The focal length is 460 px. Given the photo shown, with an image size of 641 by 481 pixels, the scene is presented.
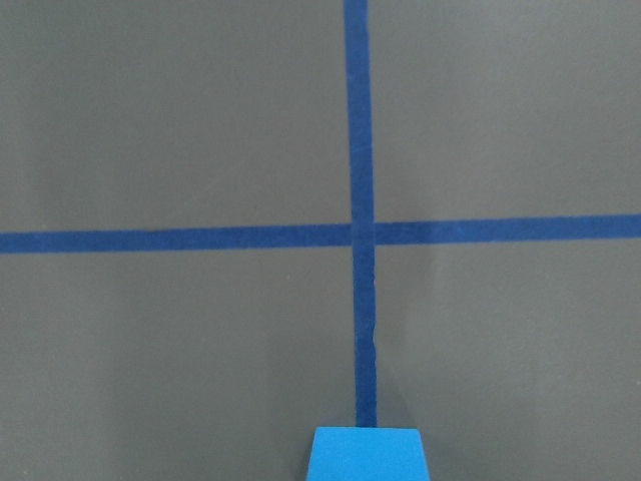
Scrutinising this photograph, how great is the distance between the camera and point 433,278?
0.674ft

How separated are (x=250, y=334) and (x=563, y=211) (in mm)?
148

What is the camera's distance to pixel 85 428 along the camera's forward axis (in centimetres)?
22.9

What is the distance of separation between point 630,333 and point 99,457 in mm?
257

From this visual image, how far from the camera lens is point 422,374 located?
0.694 ft

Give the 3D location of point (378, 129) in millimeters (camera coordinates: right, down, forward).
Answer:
(25, -47, 199)

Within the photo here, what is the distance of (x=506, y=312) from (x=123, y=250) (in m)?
0.176

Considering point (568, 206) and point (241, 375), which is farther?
point (241, 375)

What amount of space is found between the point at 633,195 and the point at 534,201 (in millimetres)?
41

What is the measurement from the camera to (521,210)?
0.198 meters

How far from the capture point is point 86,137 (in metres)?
0.210

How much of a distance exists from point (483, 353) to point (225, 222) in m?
0.130

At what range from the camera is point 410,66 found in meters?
0.194

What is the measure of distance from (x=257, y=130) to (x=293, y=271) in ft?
0.211

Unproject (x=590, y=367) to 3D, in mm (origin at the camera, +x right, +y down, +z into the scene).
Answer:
(120, 57, 205)

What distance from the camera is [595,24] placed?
0.186 metres

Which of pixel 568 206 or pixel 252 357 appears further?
pixel 252 357

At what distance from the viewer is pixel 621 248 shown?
0.647ft

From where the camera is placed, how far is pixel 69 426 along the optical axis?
0.754 ft

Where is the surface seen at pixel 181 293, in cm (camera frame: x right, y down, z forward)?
(-6.5, 2.5, 21.6)
